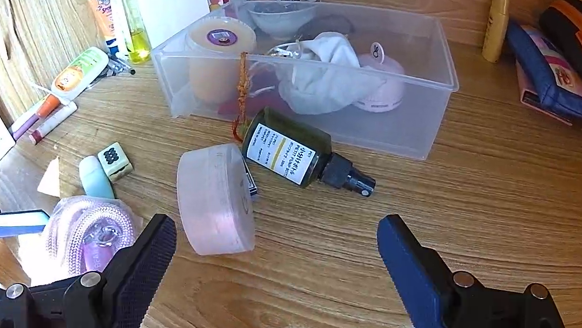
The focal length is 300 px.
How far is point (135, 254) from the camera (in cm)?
7.9
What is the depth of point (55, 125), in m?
0.314
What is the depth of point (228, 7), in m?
0.339
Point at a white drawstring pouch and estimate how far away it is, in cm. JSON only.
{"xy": [310, 88], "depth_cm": 21.4}
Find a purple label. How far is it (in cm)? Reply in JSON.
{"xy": [217, 37], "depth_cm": 25.7}
